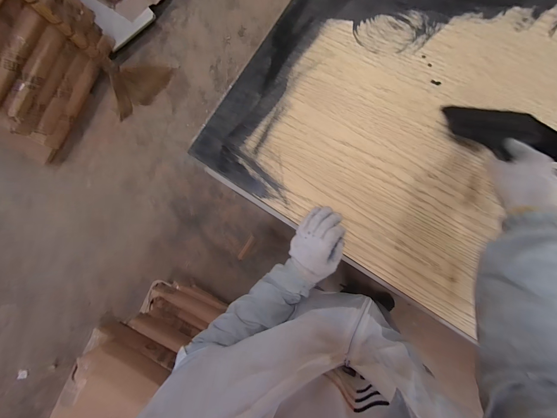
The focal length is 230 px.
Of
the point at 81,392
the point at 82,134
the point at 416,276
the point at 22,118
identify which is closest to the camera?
the point at 416,276

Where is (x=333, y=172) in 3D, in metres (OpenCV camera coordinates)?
(0.124, -0.084, 0.532)

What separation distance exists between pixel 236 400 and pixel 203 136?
0.524 meters

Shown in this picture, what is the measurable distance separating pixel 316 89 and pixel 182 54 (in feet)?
4.976

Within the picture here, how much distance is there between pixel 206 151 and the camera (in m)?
0.566

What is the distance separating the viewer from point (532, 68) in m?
0.506

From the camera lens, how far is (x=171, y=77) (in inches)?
62.21

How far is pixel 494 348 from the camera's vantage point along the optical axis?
331 mm

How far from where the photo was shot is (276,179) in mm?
543

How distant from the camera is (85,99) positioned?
60.12 inches

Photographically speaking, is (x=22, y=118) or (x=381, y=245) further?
(x=22, y=118)

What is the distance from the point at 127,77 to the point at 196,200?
911mm

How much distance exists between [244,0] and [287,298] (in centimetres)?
203.4

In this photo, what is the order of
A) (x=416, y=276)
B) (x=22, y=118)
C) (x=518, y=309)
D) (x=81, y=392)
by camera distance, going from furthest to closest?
(x=22, y=118), (x=81, y=392), (x=416, y=276), (x=518, y=309)

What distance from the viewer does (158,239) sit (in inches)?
58.28

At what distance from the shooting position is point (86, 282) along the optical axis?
1.403 metres

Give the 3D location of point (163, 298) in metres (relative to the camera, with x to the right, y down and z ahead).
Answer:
(-0.510, 0.393, 1.035)

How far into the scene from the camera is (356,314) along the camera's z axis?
1.362 feet

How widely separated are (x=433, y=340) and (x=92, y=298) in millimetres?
2001

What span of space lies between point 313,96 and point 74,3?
1653mm

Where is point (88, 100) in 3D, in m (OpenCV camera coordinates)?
(-1.250, -0.712, 1.538)

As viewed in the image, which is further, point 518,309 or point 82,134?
point 82,134

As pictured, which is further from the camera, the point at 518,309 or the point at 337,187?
the point at 337,187
